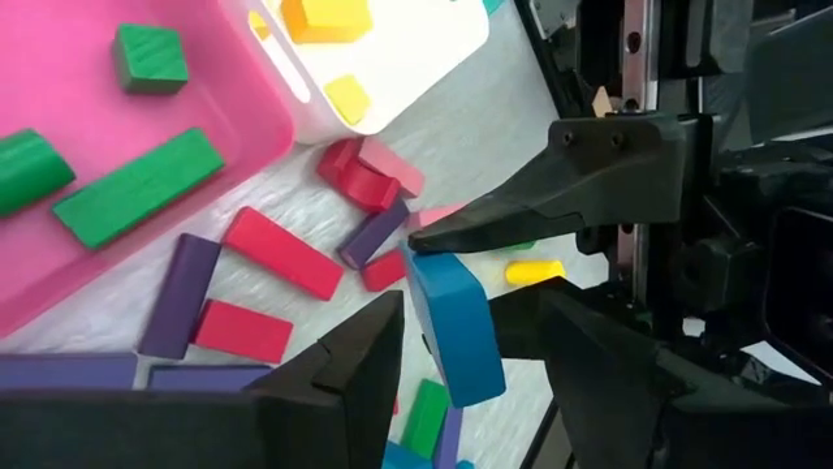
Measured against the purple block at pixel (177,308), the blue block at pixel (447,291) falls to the right in the image.
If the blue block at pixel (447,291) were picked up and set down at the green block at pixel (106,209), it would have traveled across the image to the left.
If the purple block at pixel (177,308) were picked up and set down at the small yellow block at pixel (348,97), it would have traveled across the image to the right.
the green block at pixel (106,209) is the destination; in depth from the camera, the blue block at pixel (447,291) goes farther
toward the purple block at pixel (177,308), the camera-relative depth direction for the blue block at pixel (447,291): farther
